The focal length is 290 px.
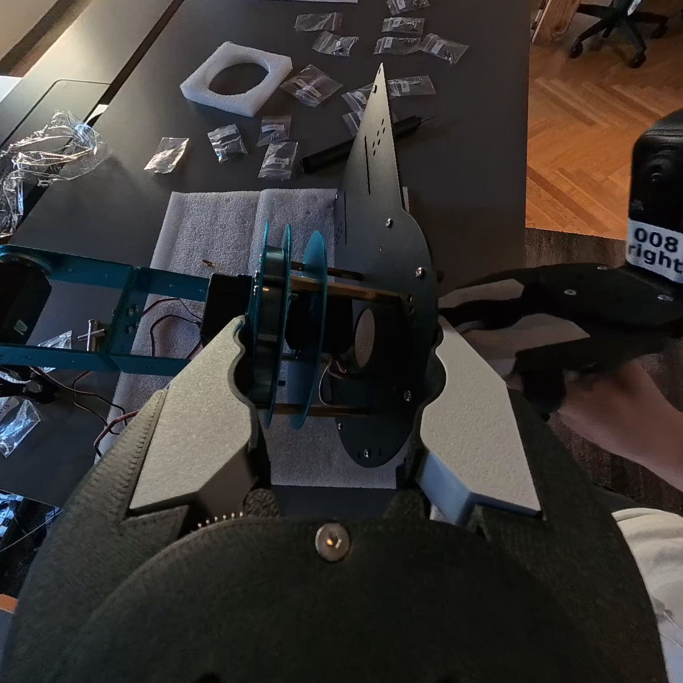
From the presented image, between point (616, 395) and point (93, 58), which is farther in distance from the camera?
point (93, 58)

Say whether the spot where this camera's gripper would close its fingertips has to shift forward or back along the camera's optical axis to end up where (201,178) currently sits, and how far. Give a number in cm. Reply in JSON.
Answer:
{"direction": "forward", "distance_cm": 20.5}

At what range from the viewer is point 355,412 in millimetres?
172

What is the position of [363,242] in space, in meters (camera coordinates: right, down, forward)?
(0.016, -0.072, 0.209)

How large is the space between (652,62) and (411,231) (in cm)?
333.0

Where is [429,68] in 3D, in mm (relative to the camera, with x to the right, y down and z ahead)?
(125, -386, 405)

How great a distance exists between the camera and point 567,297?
0.561 ft

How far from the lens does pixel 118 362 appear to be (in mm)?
146

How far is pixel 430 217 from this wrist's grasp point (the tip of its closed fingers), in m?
0.229

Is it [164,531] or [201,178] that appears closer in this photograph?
[164,531]

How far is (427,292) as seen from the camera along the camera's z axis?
0.125m

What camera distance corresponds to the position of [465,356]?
101 mm

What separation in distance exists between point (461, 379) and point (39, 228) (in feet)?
1.622

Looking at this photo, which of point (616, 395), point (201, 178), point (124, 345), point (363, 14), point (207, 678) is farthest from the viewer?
point (363, 14)

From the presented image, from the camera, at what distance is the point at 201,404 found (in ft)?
0.271

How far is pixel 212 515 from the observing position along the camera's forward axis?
0.065 metres

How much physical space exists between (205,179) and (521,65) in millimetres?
457

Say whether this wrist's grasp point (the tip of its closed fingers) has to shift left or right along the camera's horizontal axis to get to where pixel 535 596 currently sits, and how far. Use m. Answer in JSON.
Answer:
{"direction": "right", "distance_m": 0.030}

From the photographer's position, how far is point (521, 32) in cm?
42.1

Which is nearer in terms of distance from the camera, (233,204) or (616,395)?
(616,395)

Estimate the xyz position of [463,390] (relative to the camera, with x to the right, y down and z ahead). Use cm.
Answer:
(3.7, 1.5, 8.7)

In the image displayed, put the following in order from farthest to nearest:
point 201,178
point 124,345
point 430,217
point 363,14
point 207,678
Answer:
point 363,14
point 201,178
point 430,217
point 124,345
point 207,678

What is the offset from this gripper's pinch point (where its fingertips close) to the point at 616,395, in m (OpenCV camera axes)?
(0.181, 0.049, 0.035)

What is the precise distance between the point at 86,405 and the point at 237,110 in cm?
40.4

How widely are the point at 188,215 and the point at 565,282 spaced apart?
1.223ft

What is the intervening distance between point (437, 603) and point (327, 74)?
1.854 ft

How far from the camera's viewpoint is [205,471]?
65 millimetres
